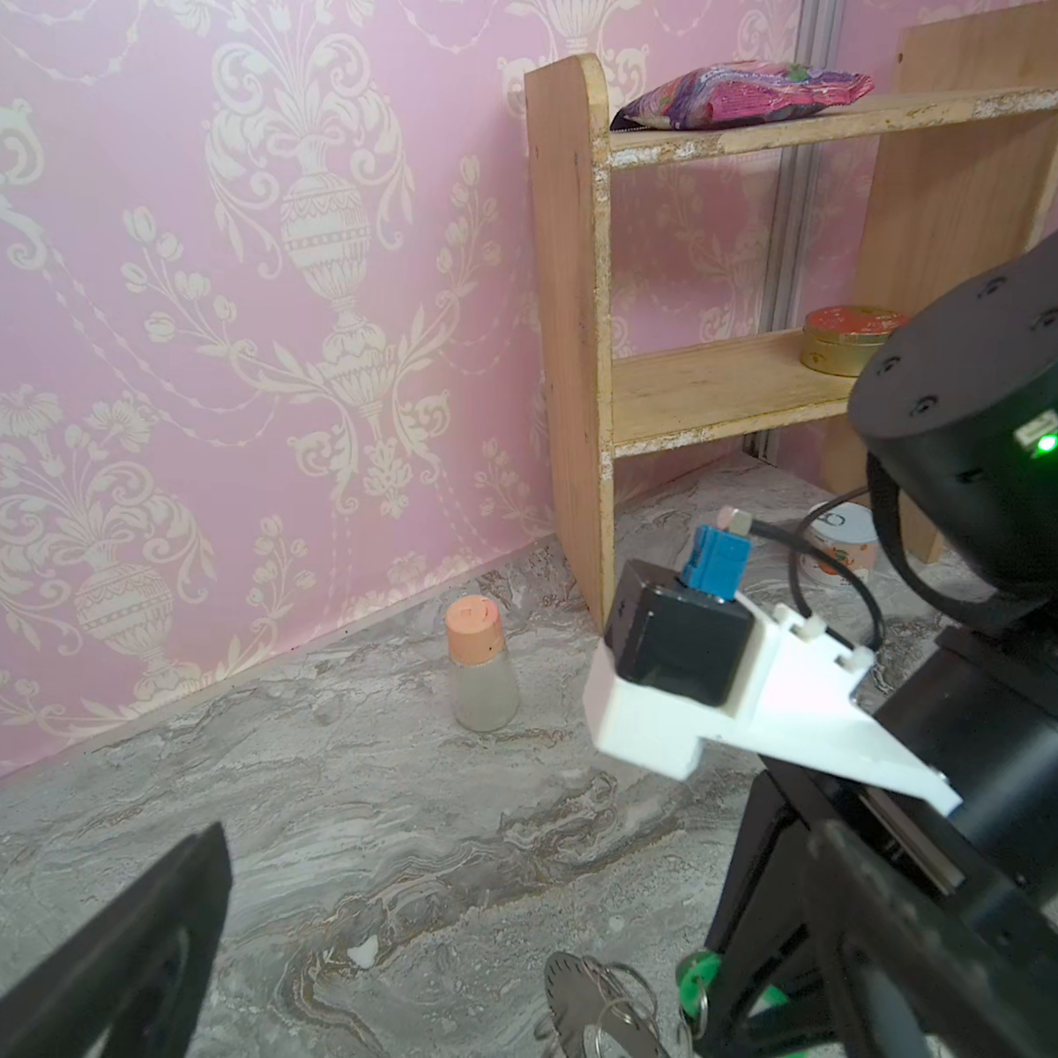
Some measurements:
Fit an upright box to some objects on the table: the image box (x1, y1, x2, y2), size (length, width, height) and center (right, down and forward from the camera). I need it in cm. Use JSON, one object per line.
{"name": "clear plastic container", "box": [445, 595, 520, 733], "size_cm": [5.7, 4.3, 11.5], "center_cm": [-4.1, 12.0, 54.4]}

